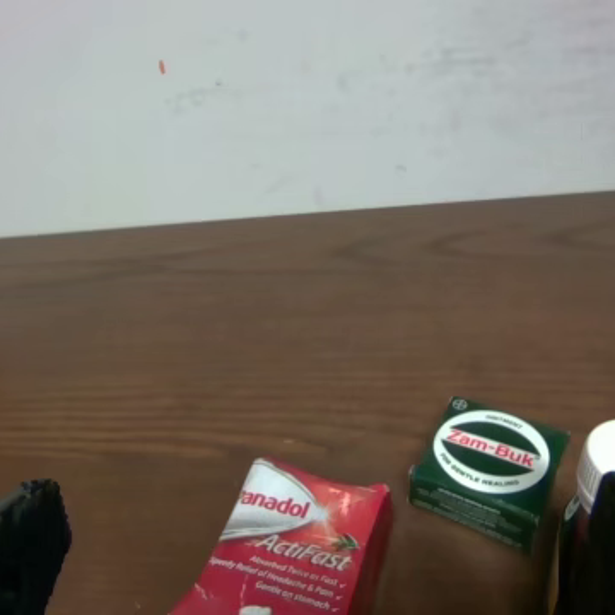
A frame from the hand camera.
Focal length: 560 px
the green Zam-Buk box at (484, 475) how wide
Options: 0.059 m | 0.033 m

0.059 m

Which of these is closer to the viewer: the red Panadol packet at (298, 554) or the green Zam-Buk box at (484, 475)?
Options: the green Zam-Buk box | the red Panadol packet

the red Panadol packet

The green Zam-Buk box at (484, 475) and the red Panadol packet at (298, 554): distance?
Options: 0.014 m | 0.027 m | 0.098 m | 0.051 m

0.098 m

